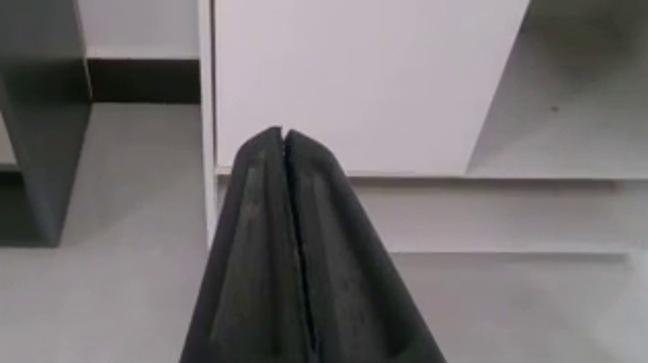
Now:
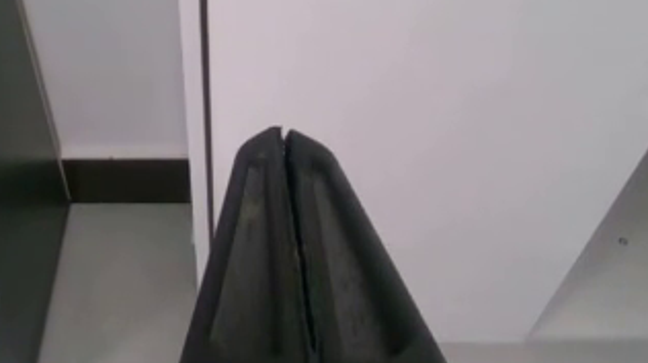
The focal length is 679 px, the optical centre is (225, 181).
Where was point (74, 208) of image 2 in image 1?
[96, 106]
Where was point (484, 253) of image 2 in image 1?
[426, 77]
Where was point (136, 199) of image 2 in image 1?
[149, 99]
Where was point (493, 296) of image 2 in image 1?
[436, 123]
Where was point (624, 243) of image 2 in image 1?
[554, 109]
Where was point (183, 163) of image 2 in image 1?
[194, 63]
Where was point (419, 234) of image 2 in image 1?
[375, 59]
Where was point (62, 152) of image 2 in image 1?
[87, 52]
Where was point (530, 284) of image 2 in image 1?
[464, 110]
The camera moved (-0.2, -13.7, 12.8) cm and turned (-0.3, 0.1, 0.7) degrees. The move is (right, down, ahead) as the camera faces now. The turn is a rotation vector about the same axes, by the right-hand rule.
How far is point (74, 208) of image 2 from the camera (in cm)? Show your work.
In image 1: (96, 106)
Lens distortion: small
Corrected for the turn = (96, 106) rotated by (0.3, -0.1, -0.7) degrees = (94, 104)
Disparity in y = 104 − 208 = -104 px
Pixels from centre = 104 − 181 = -77 px
Depth = (focal length × move down − pixels from centre × move ahead) ÷ disparity = (679 × (-13.7) − (-77) × 12.8) ÷ (-104) = (-9302.3 − (-985.6)) ÷ (-104) = -8316.7 ÷ (-104) = 80.0 cm
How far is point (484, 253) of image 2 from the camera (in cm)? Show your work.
In image 1: (426, 77)
Lens distortion: small
Corrected for the turn = (426, 77) rotated by (0.3, -0.1, -0.7) degrees = (424, 71)
Disparity in y = 71 − 253 = -182 px
Pixels from centre = 71 − 181 = -110 px
Depth = (focal length × move down − pixels from centre × move ahead) ÷ disparity = (679 × (-13.7) − (-110) × 12.8) ÷ (-182) = (-9302.3 − (-1408)) ÷ (-182) = -7894.3 ÷ (-182) = 43.4 cm
